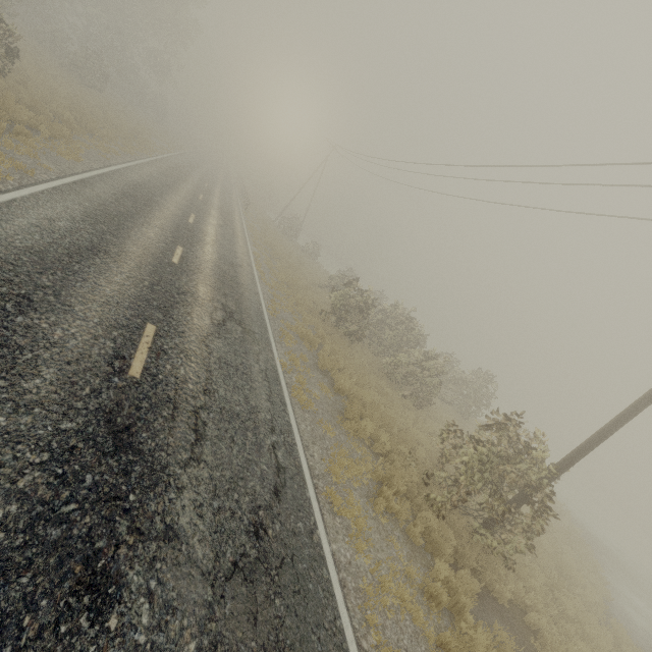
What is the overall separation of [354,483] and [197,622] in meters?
4.80

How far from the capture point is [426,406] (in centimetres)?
1712

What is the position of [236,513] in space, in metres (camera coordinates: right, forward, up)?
(-1.28, 4.68, -2.70)

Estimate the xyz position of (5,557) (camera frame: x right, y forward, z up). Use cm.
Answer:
(-275, 280, -199)

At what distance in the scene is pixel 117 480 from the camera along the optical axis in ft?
12.8

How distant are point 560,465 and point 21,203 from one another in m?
14.7

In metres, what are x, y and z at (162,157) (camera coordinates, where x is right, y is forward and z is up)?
(-12.59, 25.09, 12.98)

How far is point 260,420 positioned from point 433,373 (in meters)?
11.4

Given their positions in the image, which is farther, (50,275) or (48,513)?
(50,275)

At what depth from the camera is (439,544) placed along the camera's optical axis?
7.93 m

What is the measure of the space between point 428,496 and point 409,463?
1.06m

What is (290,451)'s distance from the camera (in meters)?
6.77

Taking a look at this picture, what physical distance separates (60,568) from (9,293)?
4.27 metres

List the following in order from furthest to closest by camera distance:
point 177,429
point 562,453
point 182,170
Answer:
point 562,453 > point 182,170 > point 177,429

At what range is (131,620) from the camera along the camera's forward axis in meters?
3.02

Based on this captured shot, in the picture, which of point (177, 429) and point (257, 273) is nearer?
point (177, 429)

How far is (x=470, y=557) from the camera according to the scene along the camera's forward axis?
8352 mm

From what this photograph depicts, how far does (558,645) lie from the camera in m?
7.42

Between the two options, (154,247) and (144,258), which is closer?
(144,258)

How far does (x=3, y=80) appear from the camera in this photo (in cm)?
1281

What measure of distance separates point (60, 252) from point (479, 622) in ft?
37.6

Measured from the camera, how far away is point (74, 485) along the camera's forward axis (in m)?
3.57

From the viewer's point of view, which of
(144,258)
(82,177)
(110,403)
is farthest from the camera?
(82,177)
